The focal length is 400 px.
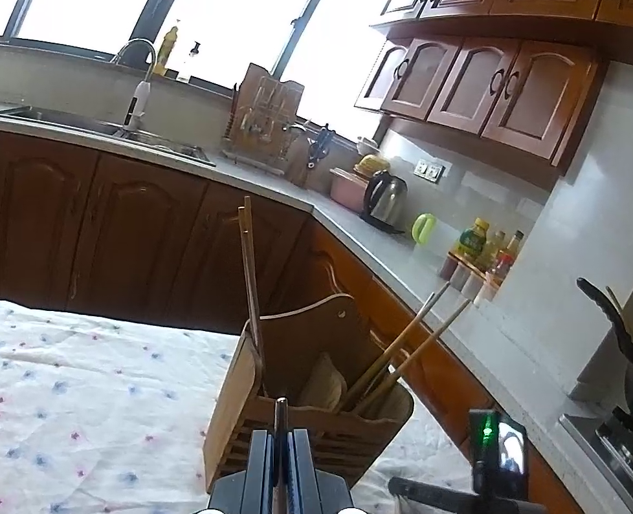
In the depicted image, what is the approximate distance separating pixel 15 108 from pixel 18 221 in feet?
1.681

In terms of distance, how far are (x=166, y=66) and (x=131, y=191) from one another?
735 mm

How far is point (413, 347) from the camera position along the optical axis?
31.72 inches

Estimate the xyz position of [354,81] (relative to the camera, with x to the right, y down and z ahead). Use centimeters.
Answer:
(21.3, -94.3, 198.4)

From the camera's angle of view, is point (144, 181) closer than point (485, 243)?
Yes

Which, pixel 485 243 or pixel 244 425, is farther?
pixel 485 243

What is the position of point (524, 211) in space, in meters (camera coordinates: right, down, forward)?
(0.735, -0.194, 1.284)

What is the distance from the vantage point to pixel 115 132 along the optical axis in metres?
1.337

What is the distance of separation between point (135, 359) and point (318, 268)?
2.788ft

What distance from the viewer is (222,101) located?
1.629m

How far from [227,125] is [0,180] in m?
0.979

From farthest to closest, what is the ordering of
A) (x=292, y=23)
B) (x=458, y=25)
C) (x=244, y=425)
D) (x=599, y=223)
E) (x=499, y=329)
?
1. (x=292, y=23)
2. (x=458, y=25)
3. (x=499, y=329)
4. (x=599, y=223)
5. (x=244, y=425)

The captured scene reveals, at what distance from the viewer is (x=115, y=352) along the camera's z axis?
1.319 ft

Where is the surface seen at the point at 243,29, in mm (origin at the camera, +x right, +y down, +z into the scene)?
(-314, -1120, 1684)

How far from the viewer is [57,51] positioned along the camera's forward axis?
50.28 inches

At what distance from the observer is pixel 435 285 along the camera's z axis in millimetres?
1062

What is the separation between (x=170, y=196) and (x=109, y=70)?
2.505 ft

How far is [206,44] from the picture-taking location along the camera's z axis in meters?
1.645

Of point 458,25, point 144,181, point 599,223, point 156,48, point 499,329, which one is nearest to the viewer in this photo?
point 599,223

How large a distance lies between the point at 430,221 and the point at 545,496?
0.941m

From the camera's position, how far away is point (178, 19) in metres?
1.488

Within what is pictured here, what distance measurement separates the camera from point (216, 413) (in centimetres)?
32.7

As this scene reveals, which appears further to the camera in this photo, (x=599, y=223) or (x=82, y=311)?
(x=82, y=311)
